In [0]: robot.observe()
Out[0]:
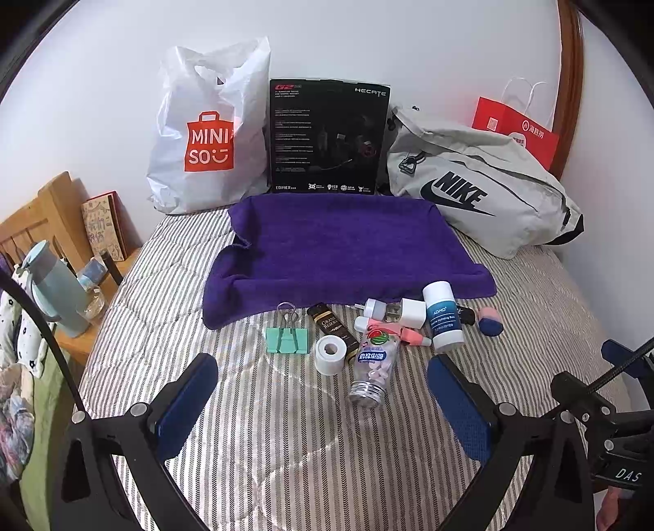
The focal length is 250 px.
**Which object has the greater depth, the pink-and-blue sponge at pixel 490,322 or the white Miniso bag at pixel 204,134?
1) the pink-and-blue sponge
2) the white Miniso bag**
2) the white Miniso bag

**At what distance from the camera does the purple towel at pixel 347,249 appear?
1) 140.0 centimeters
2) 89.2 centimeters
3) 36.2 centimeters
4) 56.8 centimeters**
3) 36.2 centimeters

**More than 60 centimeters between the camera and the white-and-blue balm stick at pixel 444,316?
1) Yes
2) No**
2) No

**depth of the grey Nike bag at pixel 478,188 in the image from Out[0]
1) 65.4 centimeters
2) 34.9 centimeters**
2) 34.9 centimeters

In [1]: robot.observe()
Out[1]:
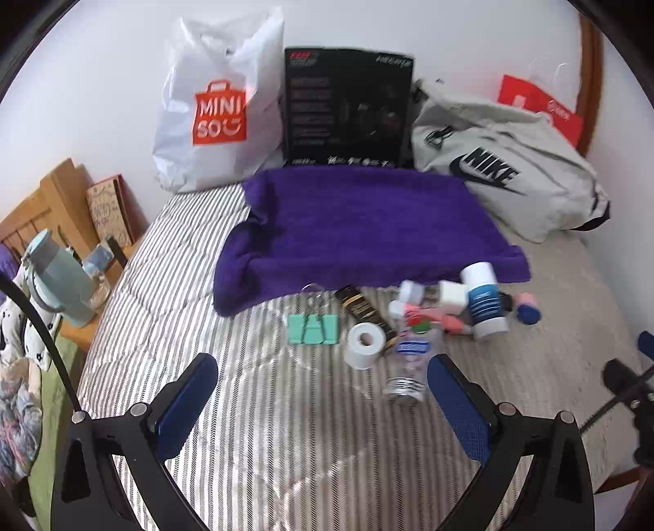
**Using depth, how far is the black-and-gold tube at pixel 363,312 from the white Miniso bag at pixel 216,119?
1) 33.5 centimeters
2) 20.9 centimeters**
1) 33.5 centimeters

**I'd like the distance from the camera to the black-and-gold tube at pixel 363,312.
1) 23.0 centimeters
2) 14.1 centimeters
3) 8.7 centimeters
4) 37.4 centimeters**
1) 23.0 centimeters

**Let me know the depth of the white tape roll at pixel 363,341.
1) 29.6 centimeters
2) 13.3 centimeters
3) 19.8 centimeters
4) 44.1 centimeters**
3) 19.8 centimeters

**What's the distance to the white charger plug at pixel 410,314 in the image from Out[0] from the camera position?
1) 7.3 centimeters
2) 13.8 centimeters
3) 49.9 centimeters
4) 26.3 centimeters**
4) 26.3 centimeters

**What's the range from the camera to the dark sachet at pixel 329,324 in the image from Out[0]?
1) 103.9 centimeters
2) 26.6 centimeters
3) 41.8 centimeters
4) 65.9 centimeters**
2) 26.6 centimeters

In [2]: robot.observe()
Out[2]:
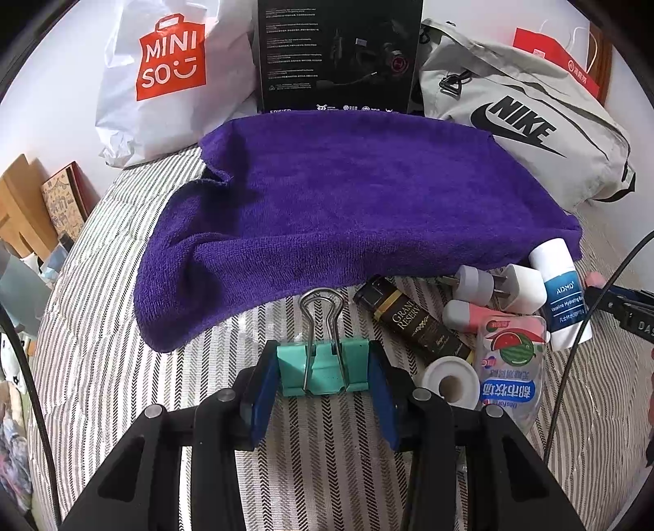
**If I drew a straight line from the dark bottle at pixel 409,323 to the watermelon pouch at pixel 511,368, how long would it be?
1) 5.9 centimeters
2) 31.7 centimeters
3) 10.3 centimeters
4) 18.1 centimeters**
1) 5.9 centimeters

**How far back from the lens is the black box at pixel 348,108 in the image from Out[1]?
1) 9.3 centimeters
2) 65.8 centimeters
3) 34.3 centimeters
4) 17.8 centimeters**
3) 34.3 centimeters

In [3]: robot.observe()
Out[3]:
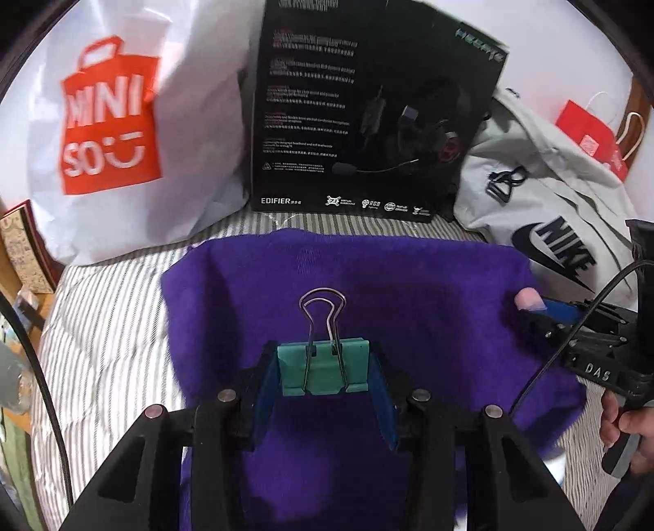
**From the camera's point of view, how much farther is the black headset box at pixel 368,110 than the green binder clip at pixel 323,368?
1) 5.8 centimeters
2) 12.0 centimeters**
1) 5.8 centimeters

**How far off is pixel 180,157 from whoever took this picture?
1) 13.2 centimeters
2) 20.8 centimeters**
1) 13.2 centimeters

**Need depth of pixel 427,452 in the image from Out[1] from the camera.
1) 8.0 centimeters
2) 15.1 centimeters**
2) 15.1 centimeters

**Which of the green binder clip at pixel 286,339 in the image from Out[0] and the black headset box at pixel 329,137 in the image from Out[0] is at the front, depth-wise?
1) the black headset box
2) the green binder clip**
2) the green binder clip

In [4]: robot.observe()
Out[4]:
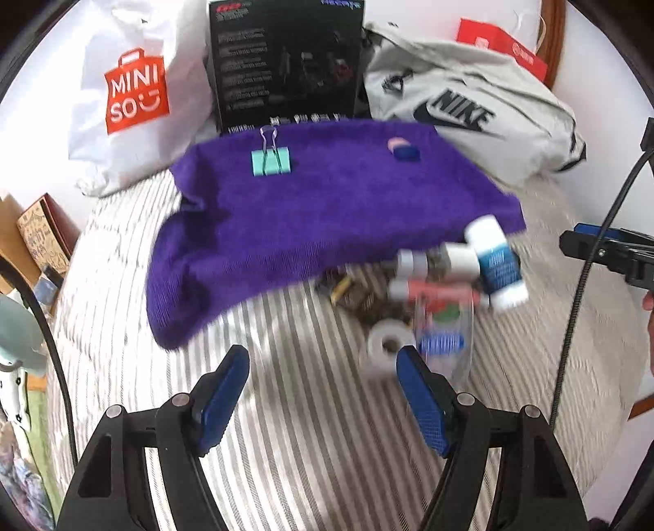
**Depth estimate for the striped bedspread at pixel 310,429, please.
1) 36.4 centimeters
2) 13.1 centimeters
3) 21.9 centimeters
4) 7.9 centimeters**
2) 13.1 centimeters

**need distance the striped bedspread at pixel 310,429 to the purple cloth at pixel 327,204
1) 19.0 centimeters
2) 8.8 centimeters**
1) 19.0 centimeters

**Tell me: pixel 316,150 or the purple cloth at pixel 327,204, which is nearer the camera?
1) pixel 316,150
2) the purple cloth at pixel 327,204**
2) the purple cloth at pixel 327,204

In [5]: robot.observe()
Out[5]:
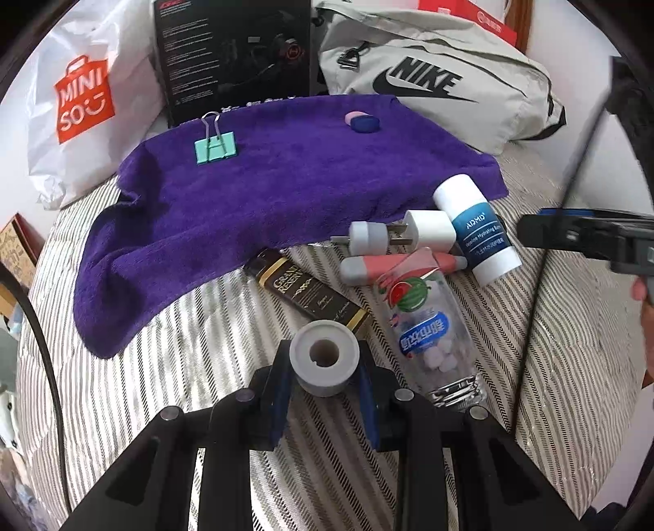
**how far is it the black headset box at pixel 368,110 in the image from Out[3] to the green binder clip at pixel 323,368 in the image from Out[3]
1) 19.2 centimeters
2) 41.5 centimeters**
1) 19.2 centimeters

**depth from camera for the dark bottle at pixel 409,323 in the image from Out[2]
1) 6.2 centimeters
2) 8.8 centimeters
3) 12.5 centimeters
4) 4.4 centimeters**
3) 12.5 centimeters

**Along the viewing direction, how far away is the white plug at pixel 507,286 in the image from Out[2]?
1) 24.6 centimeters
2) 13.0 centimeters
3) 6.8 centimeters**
2) 13.0 centimeters

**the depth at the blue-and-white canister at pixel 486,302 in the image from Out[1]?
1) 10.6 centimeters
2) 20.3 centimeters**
2) 20.3 centimeters

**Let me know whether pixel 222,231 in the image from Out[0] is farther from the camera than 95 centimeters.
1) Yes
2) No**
2) No

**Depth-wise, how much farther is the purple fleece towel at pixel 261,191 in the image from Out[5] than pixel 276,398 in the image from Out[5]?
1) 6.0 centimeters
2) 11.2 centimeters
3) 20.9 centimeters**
2) 11.2 centimeters

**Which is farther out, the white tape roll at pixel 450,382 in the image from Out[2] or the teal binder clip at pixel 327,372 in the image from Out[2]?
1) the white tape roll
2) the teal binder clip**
2) the teal binder clip

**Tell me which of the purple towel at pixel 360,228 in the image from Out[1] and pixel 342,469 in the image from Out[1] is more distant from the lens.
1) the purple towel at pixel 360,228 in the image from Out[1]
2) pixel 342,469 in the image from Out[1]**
1) the purple towel at pixel 360,228 in the image from Out[1]

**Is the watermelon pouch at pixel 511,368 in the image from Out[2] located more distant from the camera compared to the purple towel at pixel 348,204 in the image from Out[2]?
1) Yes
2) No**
2) No

